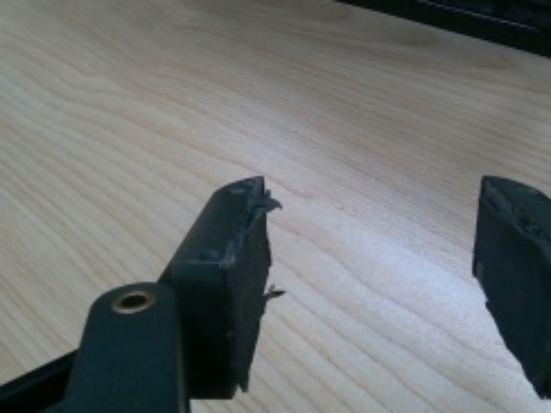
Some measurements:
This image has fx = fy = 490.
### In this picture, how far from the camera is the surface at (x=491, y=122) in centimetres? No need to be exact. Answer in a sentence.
The distance from the camera to the surface at (x=491, y=122) is 19 cm.

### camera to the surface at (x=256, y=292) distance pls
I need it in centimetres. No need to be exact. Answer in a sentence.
From the viewpoint of this photo, the surface at (x=256, y=292) is 9 cm away.

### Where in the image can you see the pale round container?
I don't see a pale round container.

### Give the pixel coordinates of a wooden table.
(x=25, y=89)

